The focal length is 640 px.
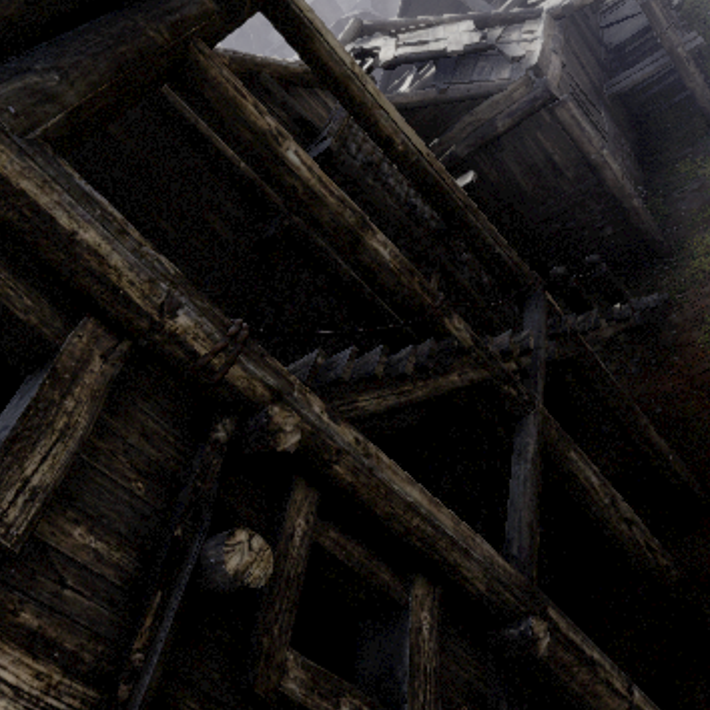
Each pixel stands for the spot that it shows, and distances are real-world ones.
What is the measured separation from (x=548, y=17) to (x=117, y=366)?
1830 centimetres

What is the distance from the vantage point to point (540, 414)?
6.92m

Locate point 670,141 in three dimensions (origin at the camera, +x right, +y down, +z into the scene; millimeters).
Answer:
(9488, -6333, 19874)

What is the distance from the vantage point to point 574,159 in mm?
15460

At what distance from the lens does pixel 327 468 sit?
4.28 m

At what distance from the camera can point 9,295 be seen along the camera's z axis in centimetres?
327

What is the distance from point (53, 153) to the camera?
11.9 feet

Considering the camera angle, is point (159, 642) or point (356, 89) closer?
point (159, 642)

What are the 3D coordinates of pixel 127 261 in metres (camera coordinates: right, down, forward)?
(-1.29, -0.52, 3.68)

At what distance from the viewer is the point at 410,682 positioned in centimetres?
401

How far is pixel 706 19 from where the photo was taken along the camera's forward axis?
2316 cm

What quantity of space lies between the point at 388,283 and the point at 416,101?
11012mm

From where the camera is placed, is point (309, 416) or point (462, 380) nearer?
point (309, 416)

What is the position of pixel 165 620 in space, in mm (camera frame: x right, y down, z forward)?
(-896, 1263, 2945)

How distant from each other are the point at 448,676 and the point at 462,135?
45.5 feet

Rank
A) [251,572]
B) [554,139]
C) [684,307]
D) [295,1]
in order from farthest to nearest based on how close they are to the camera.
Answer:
[554,139] → [684,307] → [295,1] → [251,572]

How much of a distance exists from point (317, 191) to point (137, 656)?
13.1 ft

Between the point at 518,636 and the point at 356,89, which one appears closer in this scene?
the point at 518,636

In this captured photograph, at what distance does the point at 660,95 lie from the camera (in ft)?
73.5

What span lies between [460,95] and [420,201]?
431cm

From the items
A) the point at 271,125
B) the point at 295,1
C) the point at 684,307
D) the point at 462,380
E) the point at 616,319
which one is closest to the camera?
the point at 271,125

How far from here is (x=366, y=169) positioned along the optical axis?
37.8 feet

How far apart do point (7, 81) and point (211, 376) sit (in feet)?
6.31
